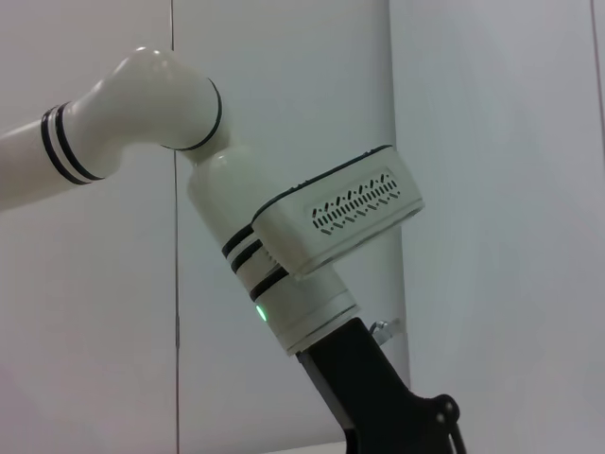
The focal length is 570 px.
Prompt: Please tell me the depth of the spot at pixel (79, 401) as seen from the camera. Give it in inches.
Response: 30.2 inches

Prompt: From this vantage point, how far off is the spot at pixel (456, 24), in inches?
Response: 31.3 inches

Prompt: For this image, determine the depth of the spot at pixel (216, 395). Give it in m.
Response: 0.831 meters

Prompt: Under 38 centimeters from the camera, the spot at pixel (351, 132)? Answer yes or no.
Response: no

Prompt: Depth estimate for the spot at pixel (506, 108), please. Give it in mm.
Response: 711 millimeters

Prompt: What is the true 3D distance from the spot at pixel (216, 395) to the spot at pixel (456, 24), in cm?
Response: 62.3 centimeters

